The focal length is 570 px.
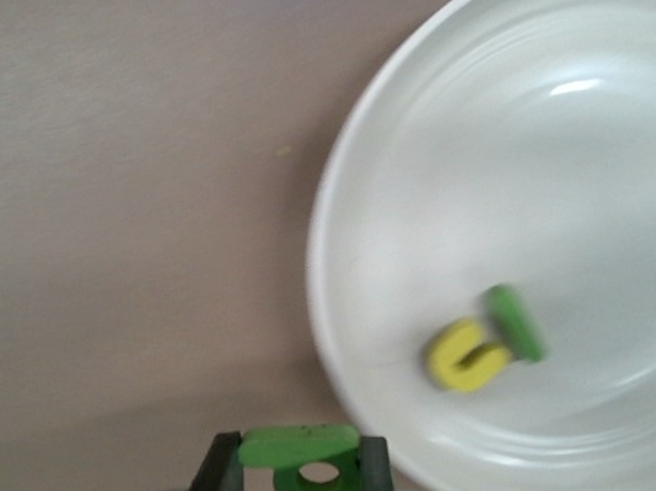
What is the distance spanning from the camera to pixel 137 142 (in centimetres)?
19.7

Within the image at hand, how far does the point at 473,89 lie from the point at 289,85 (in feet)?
0.201

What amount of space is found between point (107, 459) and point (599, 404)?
0.648 ft

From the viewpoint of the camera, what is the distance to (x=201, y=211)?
0.202m

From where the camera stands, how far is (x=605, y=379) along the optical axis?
214mm

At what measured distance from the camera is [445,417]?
0.693ft

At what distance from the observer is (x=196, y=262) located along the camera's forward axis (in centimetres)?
20.7

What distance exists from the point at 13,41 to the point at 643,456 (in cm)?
27.2

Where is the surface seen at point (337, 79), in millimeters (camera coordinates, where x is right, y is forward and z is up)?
(3, 192, 56)

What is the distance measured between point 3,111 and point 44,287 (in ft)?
0.207

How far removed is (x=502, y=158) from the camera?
0.194m

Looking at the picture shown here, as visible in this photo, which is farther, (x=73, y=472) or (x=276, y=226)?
(x=73, y=472)

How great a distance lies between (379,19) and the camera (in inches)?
7.38

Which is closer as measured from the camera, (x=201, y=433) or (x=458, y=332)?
(x=458, y=332)

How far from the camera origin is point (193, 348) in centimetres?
21.4

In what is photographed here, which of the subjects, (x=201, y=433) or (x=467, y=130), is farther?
(x=201, y=433)

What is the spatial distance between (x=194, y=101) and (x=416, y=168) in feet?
0.258

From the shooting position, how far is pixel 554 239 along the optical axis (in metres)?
0.201

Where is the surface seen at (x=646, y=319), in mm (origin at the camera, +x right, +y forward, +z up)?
(121, 209, -28)

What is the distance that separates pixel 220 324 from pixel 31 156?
0.088m

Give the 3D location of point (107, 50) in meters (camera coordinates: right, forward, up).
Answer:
(-0.073, 0.190, 0.065)
